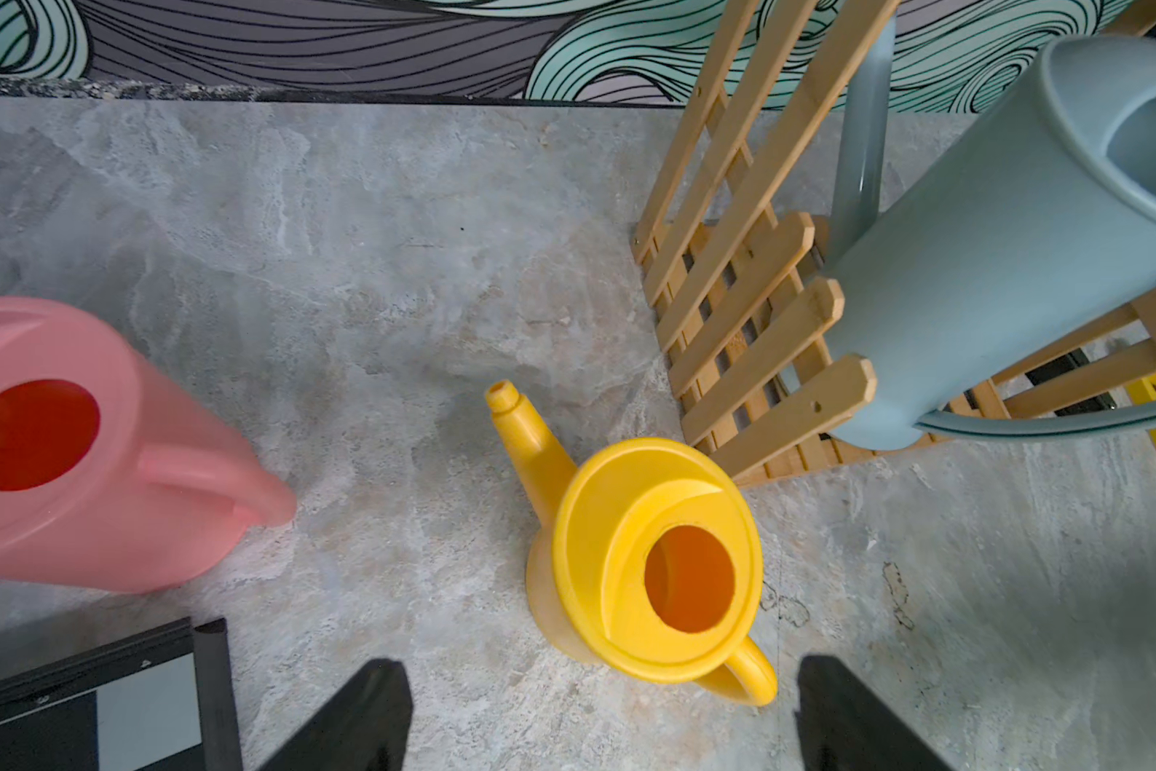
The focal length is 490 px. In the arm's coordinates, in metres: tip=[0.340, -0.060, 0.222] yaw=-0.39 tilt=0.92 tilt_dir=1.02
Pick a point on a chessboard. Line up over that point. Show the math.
Chessboard: pixel (98, 742)
Going straight down, the gripper lands at: (529, 656)
Error right in the image ≈ -0.181 m
Error up in the image ≈ -0.028 m
Image right, in the arm's axes = (cos(yaw), sin(yaw)) = (cos(-0.39), sin(-0.39)) = (0.925, -0.380)
Image up, in the arm's axes = (-sin(yaw), cos(yaw)) = (0.380, 0.925)
Move = error right · image right + error up · image up = -0.181 · (0.925, -0.380) + (-0.028) · (0.380, 0.925) = (-0.178, 0.043) m
Target = tip + move = (0.340, -0.060) + (-0.178, 0.043) = (0.162, -0.017) m
Length of the move = √((-0.178)² + 0.043²) = 0.183 m
Already lined up (within 0.02 m)? 0.183 ≥ 0.02, so no
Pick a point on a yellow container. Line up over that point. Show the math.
Yellow container: pixel (646, 545)
Going straight down, the gripper lands at: (529, 656)
Error right in the image ≈ 0.032 m
Error up in the image ≈ 0.036 m
Image right, in the arm's axes = (cos(yaw), sin(yaw)) = (cos(-0.39), sin(-0.39)) = (0.925, -0.380)
Image up, in the arm's axes = (-sin(yaw), cos(yaw)) = (0.380, 0.925)
Move = error right · image right + error up · image up = 0.032 · (0.925, -0.380) + 0.036 · (0.380, 0.925) = (0.043, 0.021) m
Target = tip + move = (0.340, -0.060) + (0.043, 0.021) = (0.383, -0.039) m
Length of the move = √(0.043² + 0.021²) = 0.048 m
Already lined up (within 0.02 m)? 0.048 ≥ 0.02, so no
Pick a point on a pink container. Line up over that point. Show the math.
Pink container: pixel (84, 481)
Going straight down, the gripper lands at: (529, 656)
Error right in the image ≈ -0.165 m
Error up in the image ≈ 0.055 m
Image right, in the arm's axes = (cos(yaw), sin(yaw)) = (cos(-0.39), sin(-0.39)) = (0.925, -0.380)
Image up, in the arm's axes = (-sin(yaw), cos(yaw)) = (0.380, 0.925)
Move = error right · image right + error up · image up = -0.165 · (0.925, -0.380) + 0.055 · (0.380, 0.925) = (-0.132, 0.114) m
Target = tip + move = (0.340, -0.060) + (-0.132, 0.114) = (0.208, 0.054) m
Length of the move = √((-0.132)² + 0.114²) = 0.174 m
Already lined up (within 0.02 m)? 0.174 ≥ 0.02, so no
